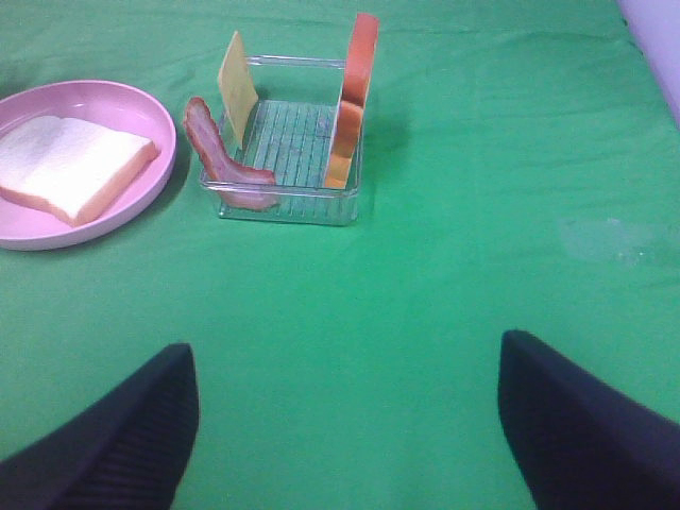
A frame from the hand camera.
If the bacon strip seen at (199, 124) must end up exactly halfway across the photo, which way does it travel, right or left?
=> right
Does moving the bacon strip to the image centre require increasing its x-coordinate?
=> yes
